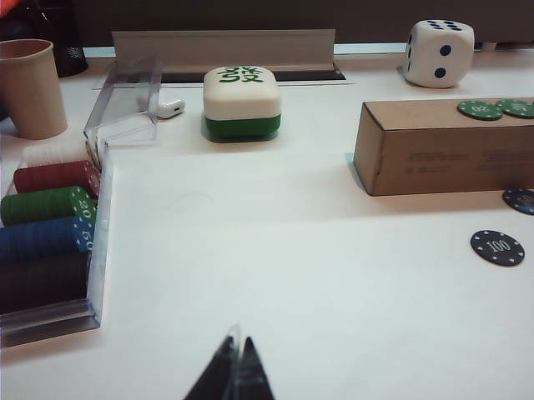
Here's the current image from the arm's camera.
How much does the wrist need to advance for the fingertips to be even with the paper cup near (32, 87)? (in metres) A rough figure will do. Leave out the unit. 0.34
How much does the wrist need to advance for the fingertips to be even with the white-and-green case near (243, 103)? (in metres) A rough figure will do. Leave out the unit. 0.34
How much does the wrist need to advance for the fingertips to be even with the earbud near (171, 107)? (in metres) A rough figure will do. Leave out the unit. 0.41
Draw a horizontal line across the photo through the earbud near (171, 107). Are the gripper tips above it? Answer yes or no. no
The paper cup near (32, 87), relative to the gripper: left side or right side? left
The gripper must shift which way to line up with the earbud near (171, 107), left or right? left
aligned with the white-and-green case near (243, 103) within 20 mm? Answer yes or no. no
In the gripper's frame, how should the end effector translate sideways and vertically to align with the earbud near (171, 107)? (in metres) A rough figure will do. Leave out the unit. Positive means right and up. -0.12, -0.05
